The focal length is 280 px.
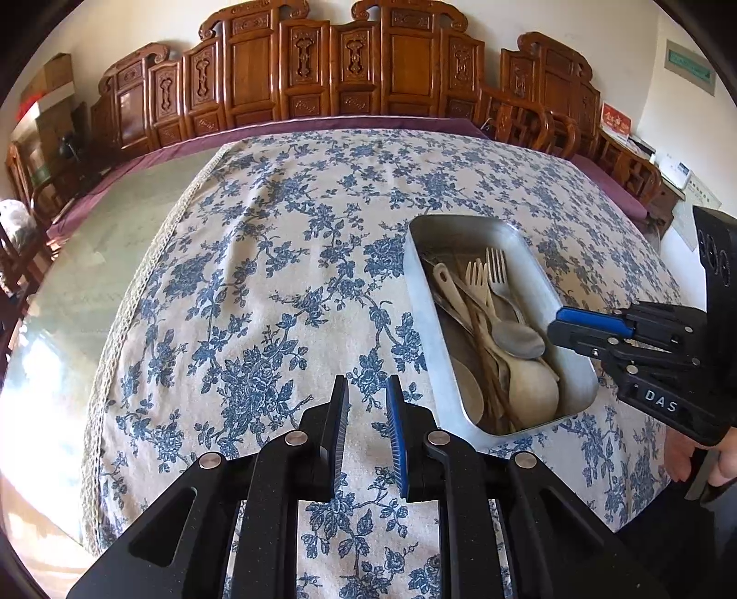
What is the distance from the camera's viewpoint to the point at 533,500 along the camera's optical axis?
0.05 m

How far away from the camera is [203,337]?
234mm

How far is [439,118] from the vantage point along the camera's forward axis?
104.8cm

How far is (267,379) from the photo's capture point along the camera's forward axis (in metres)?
0.21

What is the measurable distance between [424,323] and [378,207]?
0.673 ft

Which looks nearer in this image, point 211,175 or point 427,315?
point 427,315

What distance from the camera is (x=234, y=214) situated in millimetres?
343

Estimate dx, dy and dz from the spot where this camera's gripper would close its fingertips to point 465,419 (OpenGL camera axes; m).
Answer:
(0.057, -0.027, -0.019)

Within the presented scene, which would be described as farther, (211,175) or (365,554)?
(211,175)

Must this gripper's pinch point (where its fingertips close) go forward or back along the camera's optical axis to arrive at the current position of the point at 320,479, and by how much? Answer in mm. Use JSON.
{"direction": "back", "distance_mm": 63}

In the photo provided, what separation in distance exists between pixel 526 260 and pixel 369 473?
0.24 meters

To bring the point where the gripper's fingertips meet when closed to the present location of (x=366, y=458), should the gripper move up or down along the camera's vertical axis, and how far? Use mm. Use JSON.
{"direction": "down", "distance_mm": 66}

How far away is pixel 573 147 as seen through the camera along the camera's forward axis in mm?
636

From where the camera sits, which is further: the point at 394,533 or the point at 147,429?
the point at 147,429

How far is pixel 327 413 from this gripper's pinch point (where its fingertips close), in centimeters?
3.6

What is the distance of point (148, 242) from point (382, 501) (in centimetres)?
44.2

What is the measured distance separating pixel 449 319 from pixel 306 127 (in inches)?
40.45

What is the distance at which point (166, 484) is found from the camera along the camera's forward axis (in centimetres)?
15.0

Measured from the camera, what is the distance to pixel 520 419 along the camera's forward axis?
0.619 feet

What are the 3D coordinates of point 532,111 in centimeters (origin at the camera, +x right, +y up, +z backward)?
(54.7, 67.2, -64.2)

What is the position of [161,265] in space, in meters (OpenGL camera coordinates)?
(-0.264, 0.061, -0.288)

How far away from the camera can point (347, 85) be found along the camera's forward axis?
930mm

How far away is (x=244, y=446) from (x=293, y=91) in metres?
1.32

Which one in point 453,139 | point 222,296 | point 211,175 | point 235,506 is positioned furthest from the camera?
point 453,139

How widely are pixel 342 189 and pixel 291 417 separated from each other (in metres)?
0.32

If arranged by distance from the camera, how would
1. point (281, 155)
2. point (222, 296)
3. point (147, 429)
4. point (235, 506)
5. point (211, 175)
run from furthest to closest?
point (281, 155) > point (211, 175) > point (222, 296) > point (147, 429) > point (235, 506)

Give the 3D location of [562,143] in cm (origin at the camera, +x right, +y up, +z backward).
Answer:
(69.0, 60.3, -69.1)
